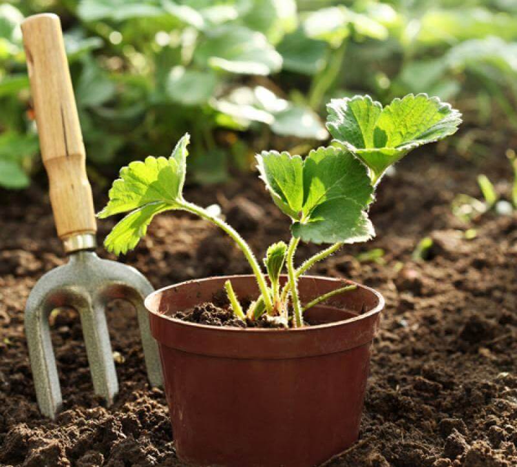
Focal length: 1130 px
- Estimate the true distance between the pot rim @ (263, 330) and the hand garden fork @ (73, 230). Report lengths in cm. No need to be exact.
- 19 cm
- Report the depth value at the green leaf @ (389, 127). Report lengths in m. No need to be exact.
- 0.62 m
